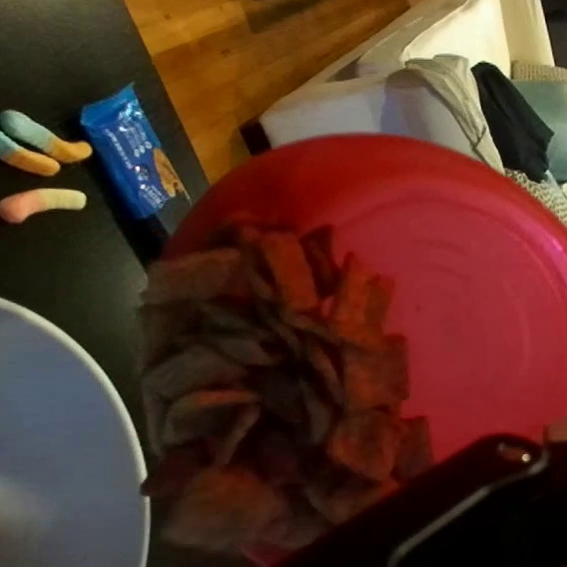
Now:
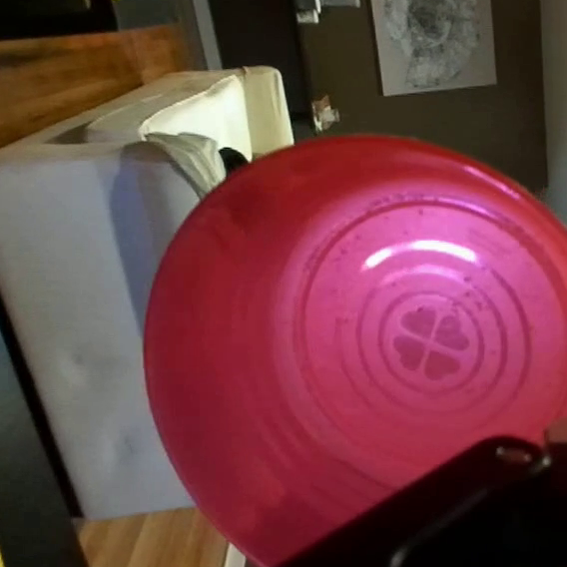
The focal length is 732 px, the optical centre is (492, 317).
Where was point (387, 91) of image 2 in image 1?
out of view
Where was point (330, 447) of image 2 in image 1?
hidden
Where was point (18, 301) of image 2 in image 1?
hidden
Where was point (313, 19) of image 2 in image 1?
out of view
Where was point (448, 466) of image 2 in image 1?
on the gripper
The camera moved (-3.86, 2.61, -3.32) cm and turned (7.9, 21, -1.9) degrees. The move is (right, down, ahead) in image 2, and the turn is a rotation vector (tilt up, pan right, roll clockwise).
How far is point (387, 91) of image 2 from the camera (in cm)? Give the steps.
In image 1: out of view, so can't triangulate
Depth ≈ 615.0 cm
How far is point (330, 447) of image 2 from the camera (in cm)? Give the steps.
In image 1: hidden, so can't triangulate
Depth ≈ 19.8 cm
